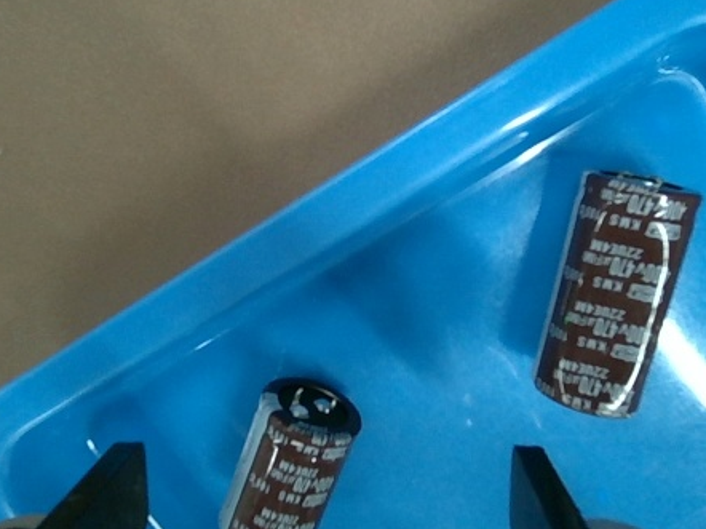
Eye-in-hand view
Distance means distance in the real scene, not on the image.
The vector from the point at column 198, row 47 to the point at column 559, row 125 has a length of 4 inches.
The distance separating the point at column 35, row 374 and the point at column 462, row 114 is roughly 5 inches.
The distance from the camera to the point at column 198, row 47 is 7 inches.
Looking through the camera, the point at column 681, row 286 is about 7 inches away.
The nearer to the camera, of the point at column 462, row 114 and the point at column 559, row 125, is the point at column 462, row 114.
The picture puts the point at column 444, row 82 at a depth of 7 inches.
